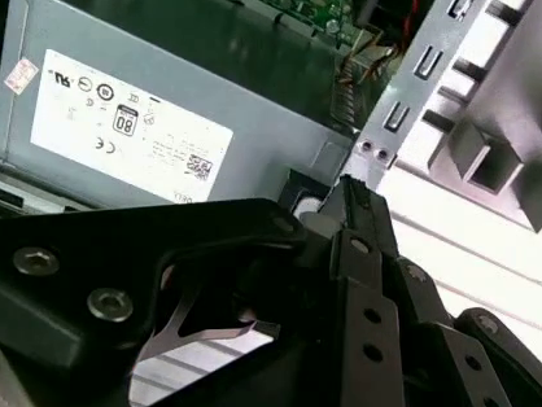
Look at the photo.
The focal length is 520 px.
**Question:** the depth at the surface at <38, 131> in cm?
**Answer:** In this image, the depth of the surface at <38, 131> is roughly 22.6 cm.

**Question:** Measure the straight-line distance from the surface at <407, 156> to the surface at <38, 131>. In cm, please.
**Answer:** In the real scene, the surface at <407, 156> and the surface at <38, 131> are separated by 24.5 cm, point to point.

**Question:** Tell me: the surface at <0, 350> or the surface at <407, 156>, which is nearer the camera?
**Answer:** Looking at the surface at <0, 350> and the surface at <407, 156>, what sits nearer the lens is the surface at <0, 350>.

